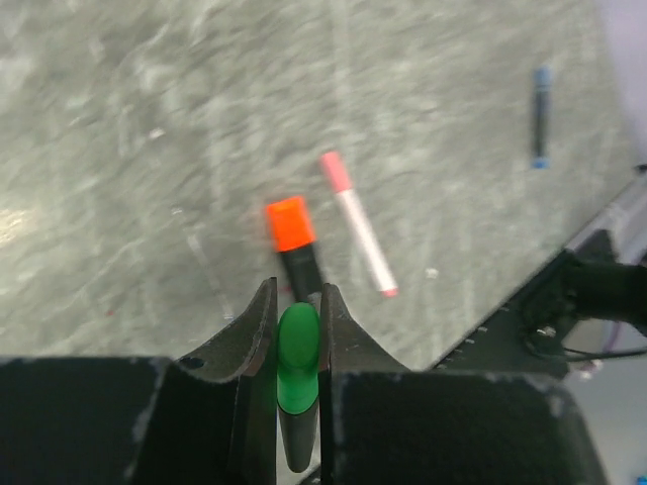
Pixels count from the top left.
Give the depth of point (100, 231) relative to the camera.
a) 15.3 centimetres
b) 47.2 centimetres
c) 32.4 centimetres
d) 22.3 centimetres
d
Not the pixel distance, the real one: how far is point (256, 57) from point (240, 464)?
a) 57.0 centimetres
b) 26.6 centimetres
b
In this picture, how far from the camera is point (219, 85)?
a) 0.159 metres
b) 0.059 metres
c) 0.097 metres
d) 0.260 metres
d
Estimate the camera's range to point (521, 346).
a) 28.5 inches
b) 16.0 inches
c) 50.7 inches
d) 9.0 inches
b
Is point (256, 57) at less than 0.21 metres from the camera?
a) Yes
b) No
b
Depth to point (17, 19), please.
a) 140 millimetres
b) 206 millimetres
b
